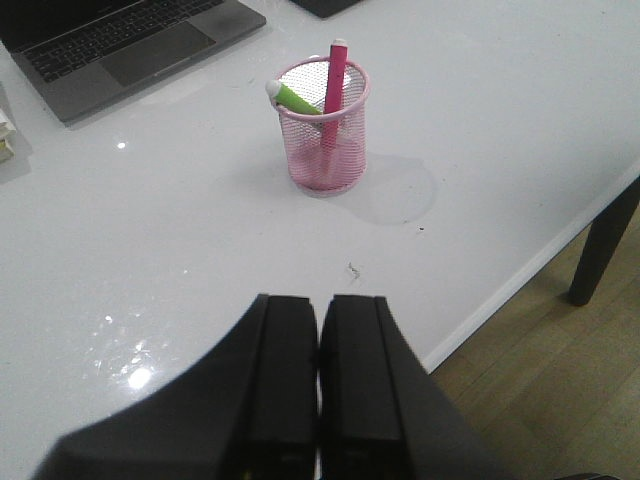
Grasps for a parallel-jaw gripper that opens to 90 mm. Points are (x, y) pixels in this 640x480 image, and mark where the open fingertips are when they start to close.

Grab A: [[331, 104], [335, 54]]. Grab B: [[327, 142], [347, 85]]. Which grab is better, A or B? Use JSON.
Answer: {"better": "A", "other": "finger_hits_object"}

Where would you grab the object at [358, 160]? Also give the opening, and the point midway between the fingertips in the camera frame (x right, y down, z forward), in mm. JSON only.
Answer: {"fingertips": [[311, 92], [366, 134]], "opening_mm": 80, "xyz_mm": [15, -95, 440]}

